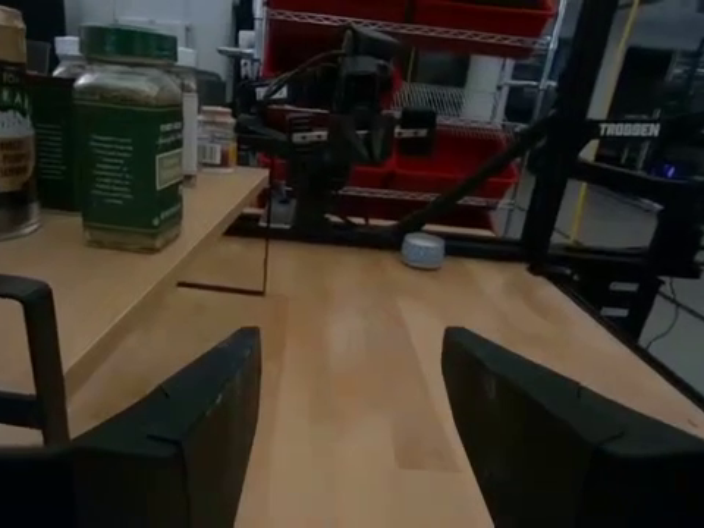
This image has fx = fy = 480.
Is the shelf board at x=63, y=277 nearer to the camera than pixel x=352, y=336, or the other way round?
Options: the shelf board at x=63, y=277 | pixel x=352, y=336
the shelf board at x=63, y=277
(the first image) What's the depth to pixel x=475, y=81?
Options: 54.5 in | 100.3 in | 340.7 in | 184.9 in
100.3 in
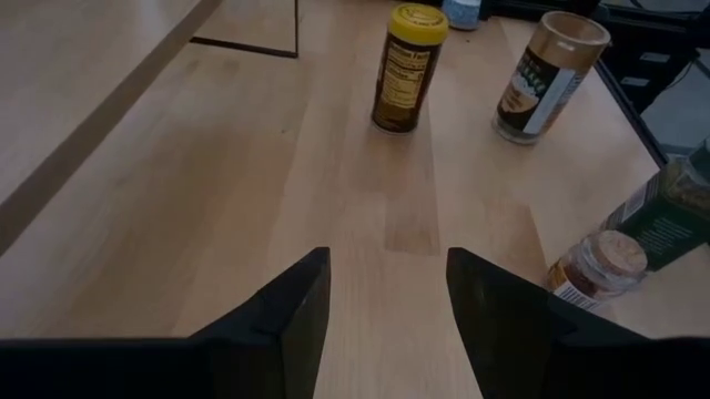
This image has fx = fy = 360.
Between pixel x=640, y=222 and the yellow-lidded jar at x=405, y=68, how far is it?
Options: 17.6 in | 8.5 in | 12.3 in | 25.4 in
8.5 in
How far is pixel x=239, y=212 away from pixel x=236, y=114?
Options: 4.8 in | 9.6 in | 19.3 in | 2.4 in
4.8 in
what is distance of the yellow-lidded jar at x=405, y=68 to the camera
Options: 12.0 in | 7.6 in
12.0 in
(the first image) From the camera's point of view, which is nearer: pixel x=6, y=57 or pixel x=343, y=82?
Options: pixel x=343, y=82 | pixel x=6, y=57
pixel x=6, y=57
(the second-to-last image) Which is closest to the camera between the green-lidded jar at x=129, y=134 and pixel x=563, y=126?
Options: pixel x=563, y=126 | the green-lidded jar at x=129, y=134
the green-lidded jar at x=129, y=134
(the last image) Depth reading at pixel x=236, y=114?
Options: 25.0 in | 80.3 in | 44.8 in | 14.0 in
14.0 in
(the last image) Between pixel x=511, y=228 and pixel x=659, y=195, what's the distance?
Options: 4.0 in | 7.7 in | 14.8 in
4.0 in
